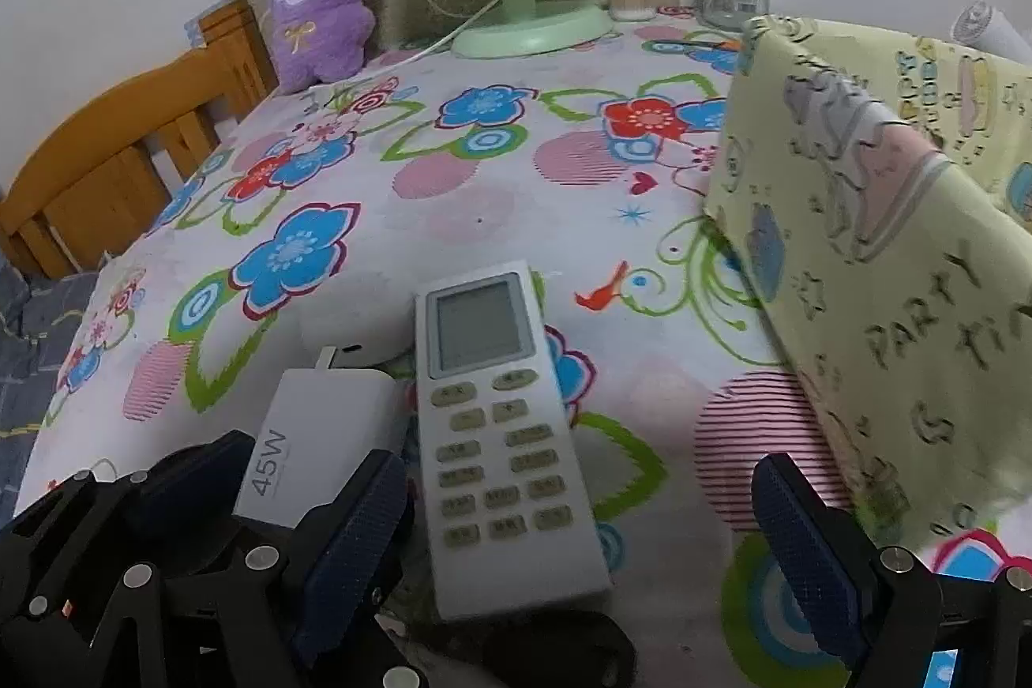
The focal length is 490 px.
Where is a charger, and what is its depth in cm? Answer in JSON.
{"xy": [320, 426], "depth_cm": 13.1}
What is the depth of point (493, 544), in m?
0.111
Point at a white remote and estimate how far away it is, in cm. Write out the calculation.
Pixel: (496, 432)
Opposite edges: (418, 463), (570, 424)
Apparent size = √((570 − 418)² + (463 − 424)²) = 157 px
Actual size ≈ 4.4 cm
Depth = focal length × actual size ÷ apparent size = 490 × 4.4 ÷ 157 = 13.7 cm
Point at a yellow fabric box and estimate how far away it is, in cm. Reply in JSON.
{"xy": [936, 258], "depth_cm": 7.2}
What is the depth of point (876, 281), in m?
0.092
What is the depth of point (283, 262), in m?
0.229
